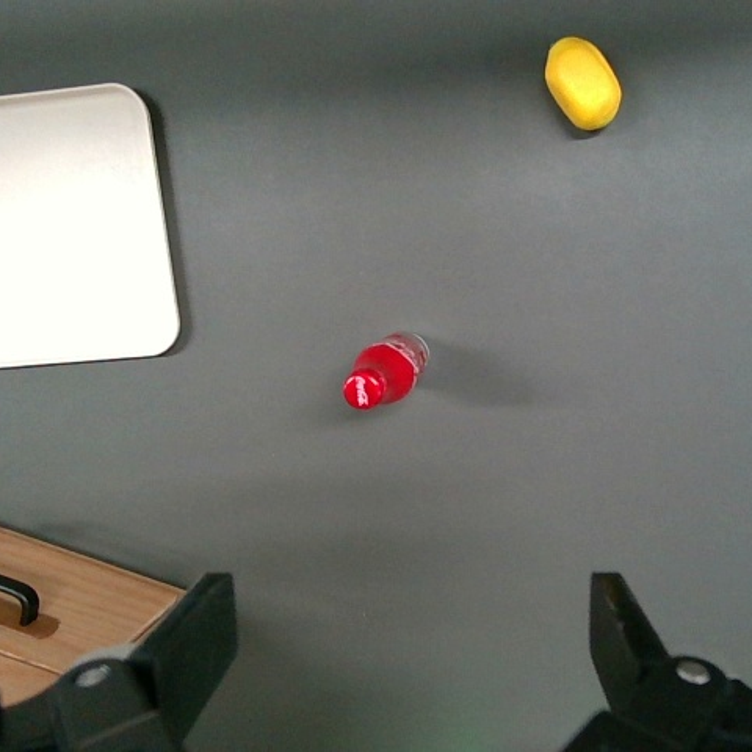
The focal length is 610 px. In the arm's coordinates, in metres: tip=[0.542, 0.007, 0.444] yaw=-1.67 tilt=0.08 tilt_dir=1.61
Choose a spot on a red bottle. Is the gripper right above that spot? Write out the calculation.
Red bottle: at (383, 376)
Where the gripper would land: (471, 365)
Gap right in the picture: about -0.059 m
Gap up in the picture: about 0.014 m
Picture right, in the arm's axes = (cos(yaw), sin(yaw)) = (cos(-1.67), sin(-1.67)) = (-0.099, -0.995)
Picture up, in the arm's axes = (-sin(yaw), cos(yaw)) = (0.995, -0.099)
Move = gap right * picture right + gap up * picture up = -0.059 * (-0.099, -0.995) + 0.014 * (0.995, -0.099) = (0.020, 0.057) m
New position = tip + move = (0.542, 0.007) + (0.020, 0.057) = (0.562, 0.064) m
Length of the move = sqrt(0.020^2 + 0.057^2) = 0.060 m
Lined up (within 0.02 m)? 0.060 >= 0.02, so no
